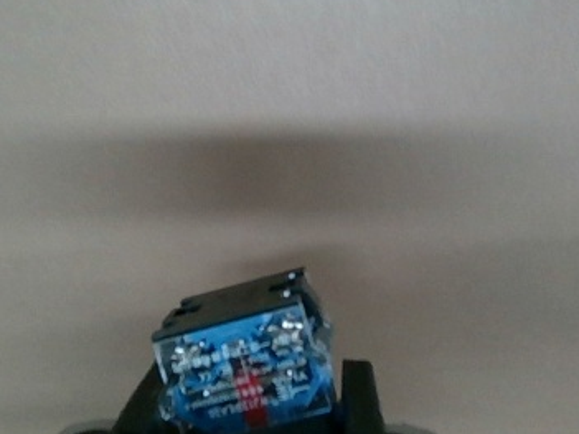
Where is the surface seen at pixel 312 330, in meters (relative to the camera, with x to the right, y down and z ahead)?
(0.005, 0.024, 0.139)

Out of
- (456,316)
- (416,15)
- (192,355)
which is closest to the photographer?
(192,355)

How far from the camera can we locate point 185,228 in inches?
8.75

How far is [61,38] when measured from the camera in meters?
0.209

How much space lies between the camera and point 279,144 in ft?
0.707

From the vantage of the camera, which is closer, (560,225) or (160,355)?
(160,355)

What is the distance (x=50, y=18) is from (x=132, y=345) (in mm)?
116

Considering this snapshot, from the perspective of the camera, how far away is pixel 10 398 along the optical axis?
0.237 meters

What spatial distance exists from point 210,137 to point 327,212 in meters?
0.047

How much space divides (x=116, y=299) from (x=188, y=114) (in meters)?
0.070

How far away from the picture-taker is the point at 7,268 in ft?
0.743

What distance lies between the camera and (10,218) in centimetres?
22.3

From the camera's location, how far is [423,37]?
0.207 m

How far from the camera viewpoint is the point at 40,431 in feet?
0.787

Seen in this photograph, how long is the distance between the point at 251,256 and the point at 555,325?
11.1 cm

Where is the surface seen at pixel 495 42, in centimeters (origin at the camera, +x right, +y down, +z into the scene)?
(6.9, -5.8, 20.7)

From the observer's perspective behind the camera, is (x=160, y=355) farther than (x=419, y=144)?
No

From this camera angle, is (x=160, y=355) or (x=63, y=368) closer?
(x=160, y=355)

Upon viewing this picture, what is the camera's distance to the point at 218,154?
21.6 centimetres

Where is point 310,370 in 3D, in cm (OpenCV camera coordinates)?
(0.5, 3.2, 13.7)

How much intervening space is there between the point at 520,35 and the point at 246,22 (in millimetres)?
91

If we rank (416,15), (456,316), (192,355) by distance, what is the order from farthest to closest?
1. (456,316)
2. (416,15)
3. (192,355)

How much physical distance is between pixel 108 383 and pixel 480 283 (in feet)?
0.451
